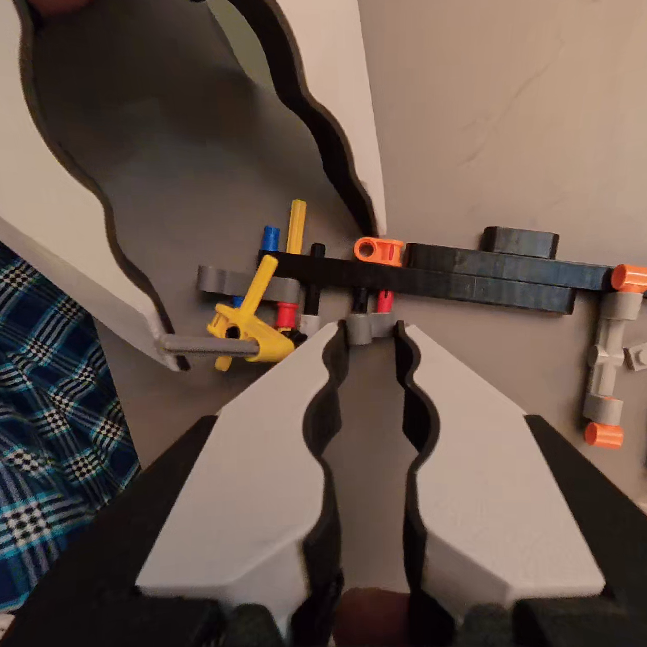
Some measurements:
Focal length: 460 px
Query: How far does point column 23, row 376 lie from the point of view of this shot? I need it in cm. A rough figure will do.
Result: 18 cm
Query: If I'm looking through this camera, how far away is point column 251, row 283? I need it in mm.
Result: 159 mm
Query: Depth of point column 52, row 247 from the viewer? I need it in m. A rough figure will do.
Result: 0.10 m
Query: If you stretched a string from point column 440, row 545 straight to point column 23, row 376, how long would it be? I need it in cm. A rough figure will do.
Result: 17 cm
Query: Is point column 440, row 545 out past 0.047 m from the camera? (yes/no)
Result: Yes
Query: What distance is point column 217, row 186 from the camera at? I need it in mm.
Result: 167 mm
